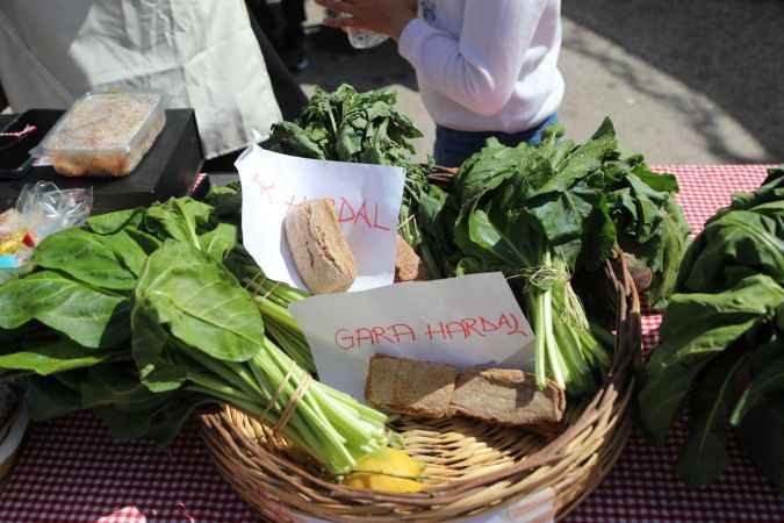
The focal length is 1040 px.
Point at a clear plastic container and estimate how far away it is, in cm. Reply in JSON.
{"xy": [103, 134], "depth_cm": 140.4}
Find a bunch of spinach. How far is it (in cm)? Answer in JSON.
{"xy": [554, 234], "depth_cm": 114.7}
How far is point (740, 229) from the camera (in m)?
1.04
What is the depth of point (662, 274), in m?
1.25
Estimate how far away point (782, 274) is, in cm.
101.3
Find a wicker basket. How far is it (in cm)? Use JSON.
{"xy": [447, 452], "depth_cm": 111.4}
